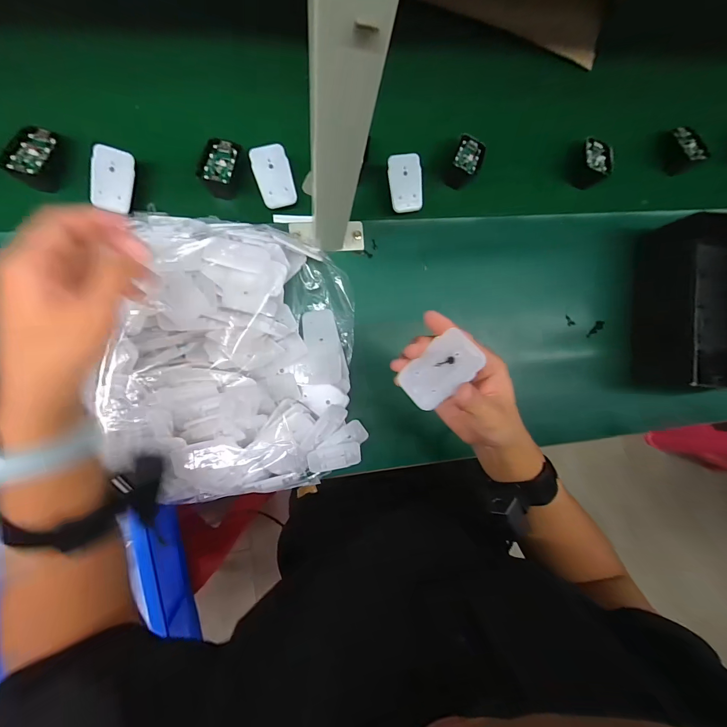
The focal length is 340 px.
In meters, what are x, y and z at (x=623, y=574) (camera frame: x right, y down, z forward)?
(0.285, 0.232, 0.369)

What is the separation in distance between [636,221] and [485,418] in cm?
51.5

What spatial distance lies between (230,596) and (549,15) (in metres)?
1.55

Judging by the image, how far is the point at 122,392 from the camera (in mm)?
354

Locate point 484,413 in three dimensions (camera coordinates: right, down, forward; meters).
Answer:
(0.104, 0.043, 0.287)

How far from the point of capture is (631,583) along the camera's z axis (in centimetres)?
36.0

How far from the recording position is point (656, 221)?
53.0cm

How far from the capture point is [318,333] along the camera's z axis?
0.44m

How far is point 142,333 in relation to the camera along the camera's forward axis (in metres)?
0.37

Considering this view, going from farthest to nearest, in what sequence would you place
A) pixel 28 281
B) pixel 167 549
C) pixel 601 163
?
pixel 167 549, pixel 601 163, pixel 28 281

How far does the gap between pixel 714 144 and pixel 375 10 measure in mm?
848

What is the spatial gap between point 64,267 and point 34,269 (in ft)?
0.06

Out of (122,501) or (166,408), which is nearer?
(122,501)

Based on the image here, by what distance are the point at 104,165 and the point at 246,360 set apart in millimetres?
285

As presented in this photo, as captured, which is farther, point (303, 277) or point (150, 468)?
point (303, 277)

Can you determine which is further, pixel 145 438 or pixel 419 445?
pixel 419 445

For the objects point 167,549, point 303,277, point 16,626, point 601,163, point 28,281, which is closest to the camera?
point 28,281

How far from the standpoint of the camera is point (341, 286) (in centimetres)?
45.6

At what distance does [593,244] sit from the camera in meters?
0.57

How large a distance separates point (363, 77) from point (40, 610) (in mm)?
463

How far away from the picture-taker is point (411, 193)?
1.502 feet

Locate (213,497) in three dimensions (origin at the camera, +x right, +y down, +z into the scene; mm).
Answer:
(-184, 164, 411)

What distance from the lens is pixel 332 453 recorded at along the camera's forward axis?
1.438 ft
